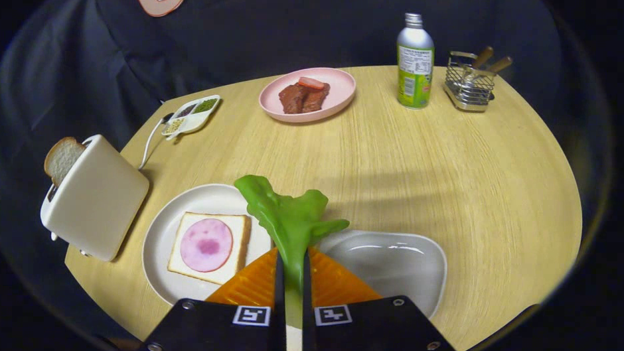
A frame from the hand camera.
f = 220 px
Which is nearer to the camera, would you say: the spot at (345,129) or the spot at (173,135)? the spot at (345,129)
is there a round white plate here yep
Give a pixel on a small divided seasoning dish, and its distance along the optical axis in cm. (191,114), 49.9 centimeters
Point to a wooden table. (427,178)
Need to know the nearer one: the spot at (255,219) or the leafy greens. the leafy greens
